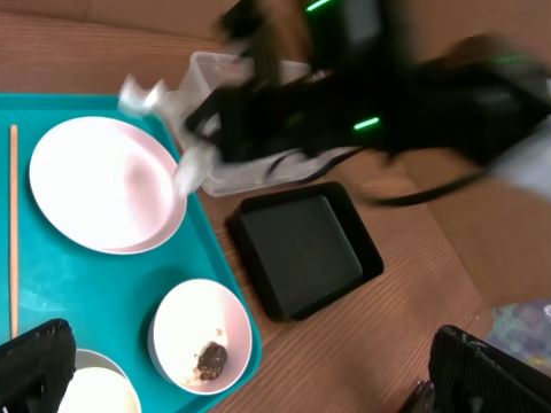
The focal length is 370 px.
### Is the small white dish @ (x=103, y=168)'s pixel x-coordinate less than half the image width?
yes

### If you cut the photo in half but wanted to keep the part of the teal tray @ (x=95, y=288), which half would you keep, right or left?
left

### If the goal is to get the teal tray @ (x=95, y=288) farther from the photo's vertical midline, should I tap its left or right side?
right

